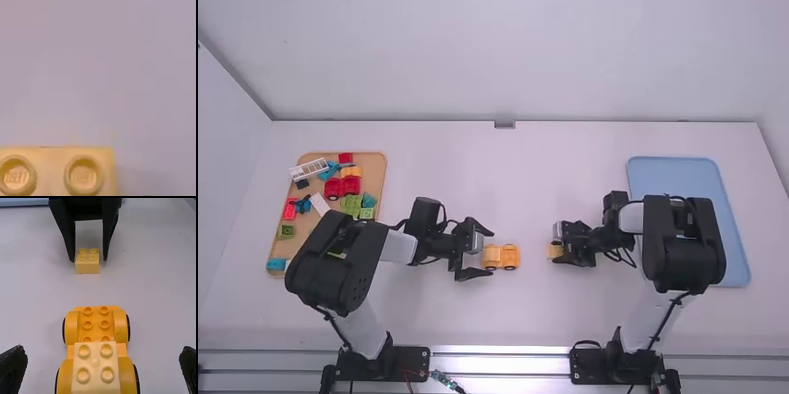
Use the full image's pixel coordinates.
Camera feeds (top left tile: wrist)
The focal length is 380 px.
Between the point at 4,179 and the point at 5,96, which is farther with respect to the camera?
the point at 5,96

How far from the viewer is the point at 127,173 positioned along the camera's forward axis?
0.115 metres

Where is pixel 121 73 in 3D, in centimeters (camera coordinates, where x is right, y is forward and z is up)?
(0.7, 12.6, 0.8)

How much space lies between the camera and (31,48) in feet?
0.417

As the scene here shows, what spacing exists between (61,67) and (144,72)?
27 millimetres

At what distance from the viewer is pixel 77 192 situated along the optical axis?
0.087 meters

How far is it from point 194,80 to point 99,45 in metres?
0.032

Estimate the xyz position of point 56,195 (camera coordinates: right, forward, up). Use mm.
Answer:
(-10, 88, -22)

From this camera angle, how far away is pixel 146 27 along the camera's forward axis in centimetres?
13.3

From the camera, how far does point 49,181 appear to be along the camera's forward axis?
88 millimetres

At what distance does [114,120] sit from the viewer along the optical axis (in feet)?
0.394

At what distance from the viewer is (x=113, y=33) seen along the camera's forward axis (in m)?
0.131

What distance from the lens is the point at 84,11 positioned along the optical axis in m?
0.134

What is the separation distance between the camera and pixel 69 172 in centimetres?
8.9

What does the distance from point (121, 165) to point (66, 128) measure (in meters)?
0.020

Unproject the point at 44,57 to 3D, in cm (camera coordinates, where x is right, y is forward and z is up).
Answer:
(-1.8, 12.6, 1.4)

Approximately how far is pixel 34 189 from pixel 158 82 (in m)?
0.057

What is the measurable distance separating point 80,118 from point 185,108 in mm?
33

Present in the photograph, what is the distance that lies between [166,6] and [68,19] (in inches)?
1.36
